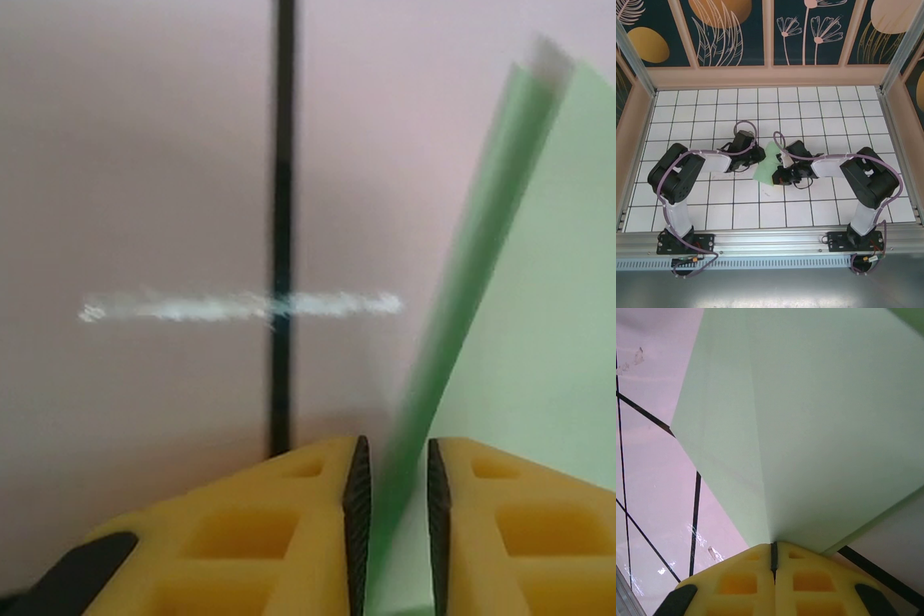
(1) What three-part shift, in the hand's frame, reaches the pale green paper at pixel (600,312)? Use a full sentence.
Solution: Expressed in the hand's own frame, the displacement to the pale green paper at pixel (600,312) is 1.7 in to the right, 0.0 in up and 1.6 in forward.
